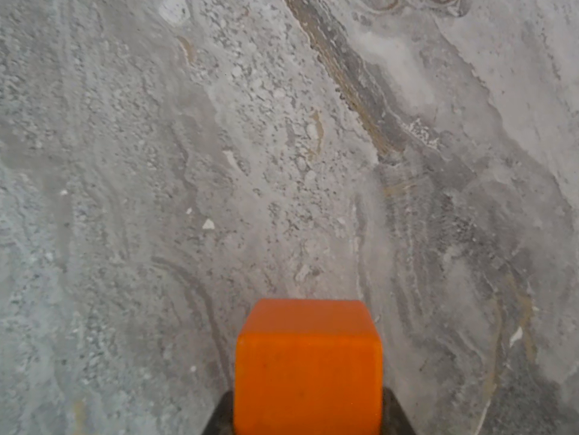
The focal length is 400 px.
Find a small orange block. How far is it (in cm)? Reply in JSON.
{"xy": [306, 393], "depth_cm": 7.5}
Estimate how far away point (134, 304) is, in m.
0.12
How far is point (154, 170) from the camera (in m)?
0.13
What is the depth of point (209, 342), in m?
0.12
